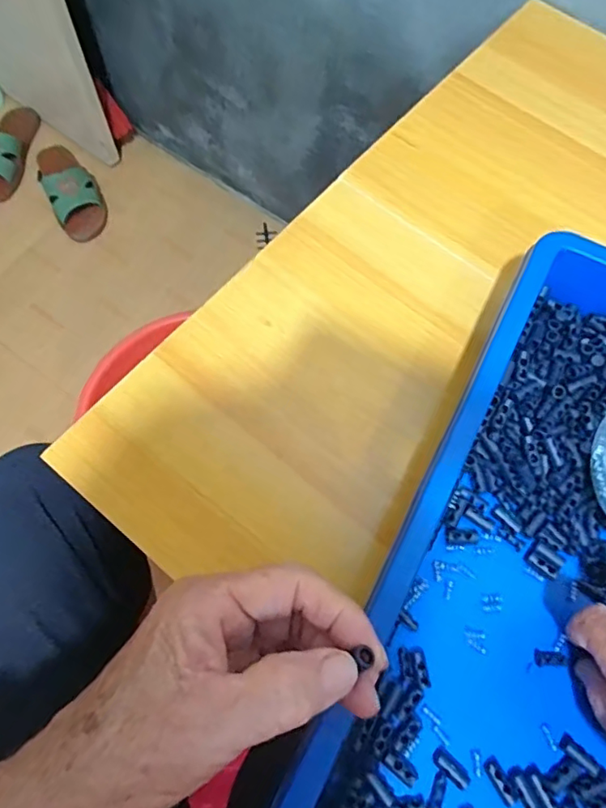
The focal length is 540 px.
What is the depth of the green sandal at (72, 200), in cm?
100.6
